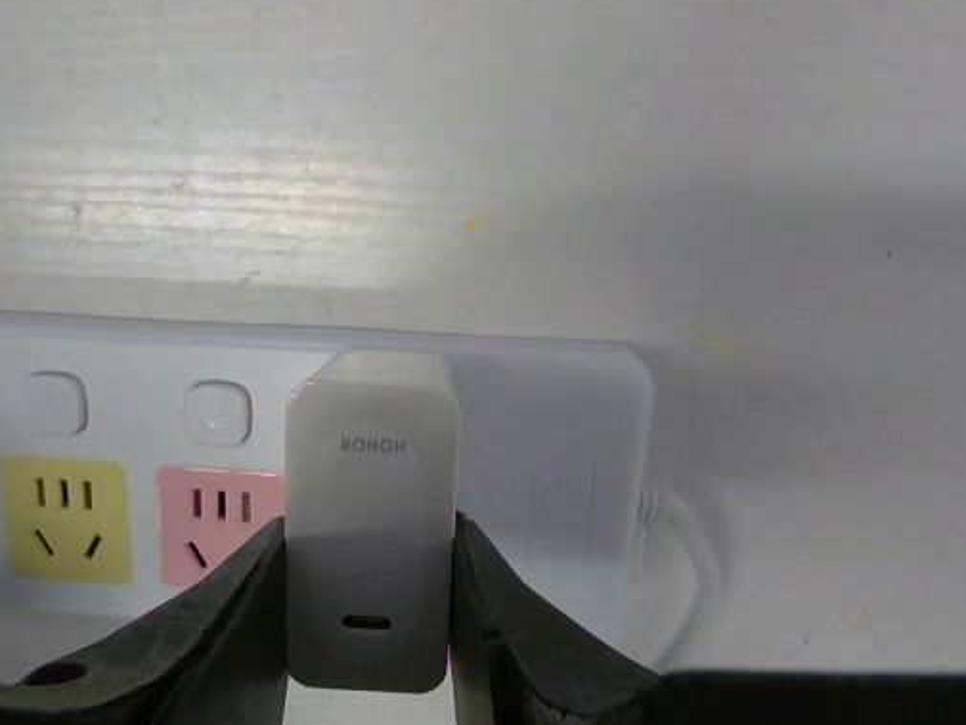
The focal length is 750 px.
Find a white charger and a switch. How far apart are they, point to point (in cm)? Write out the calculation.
White charger: pixel (372, 421), depth ≈ 12.4 cm
Switch: pixel (219, 406), depth ≈ 17.9 cm
Offset across the image ≈ 3.9 cm
Depth offset = 17.9 - 12.4 = 5.5 cm
Distance = sqrt(offset across the image^2 + depth offset^2) = sqrt(3.9^2 + 5.5^2) = 6.7 cm
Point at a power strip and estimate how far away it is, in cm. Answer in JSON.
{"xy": [65, 463], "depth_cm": 18.6}
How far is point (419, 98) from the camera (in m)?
0.181
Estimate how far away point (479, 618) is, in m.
0.095
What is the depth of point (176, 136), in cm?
19.0
